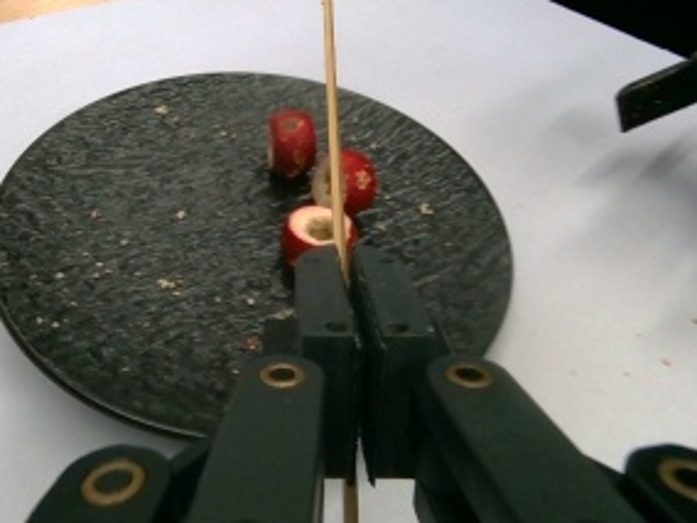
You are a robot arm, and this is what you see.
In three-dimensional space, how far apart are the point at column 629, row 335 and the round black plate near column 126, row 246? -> 21.2 cm
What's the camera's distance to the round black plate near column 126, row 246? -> 20.1 cm
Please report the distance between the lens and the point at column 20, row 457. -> 15.3 cm
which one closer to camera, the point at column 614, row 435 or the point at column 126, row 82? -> The point at column 614, row 435
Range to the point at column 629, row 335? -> 23.9 cm
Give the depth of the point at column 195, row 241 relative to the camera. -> 21.3 cm
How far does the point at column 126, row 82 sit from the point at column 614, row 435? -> 29.7 cm
